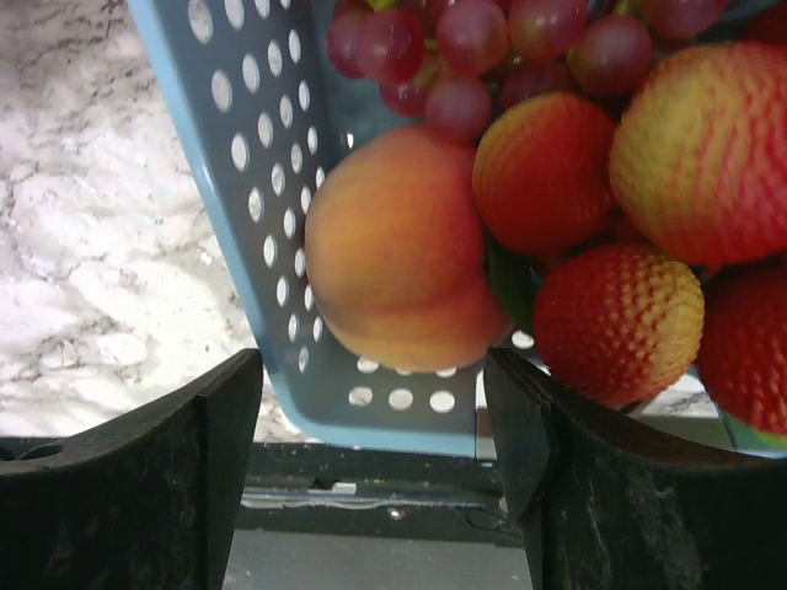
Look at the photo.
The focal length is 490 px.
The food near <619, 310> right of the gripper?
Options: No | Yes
Yes

